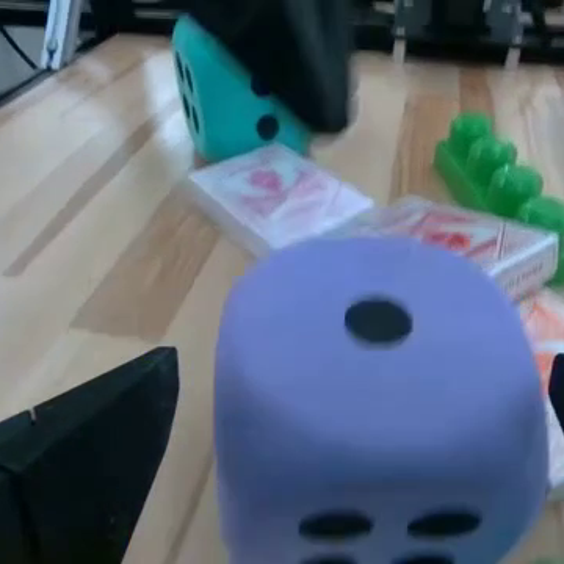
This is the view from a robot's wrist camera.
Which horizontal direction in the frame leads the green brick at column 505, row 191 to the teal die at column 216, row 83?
left
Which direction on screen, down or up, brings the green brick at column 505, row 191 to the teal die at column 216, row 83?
up
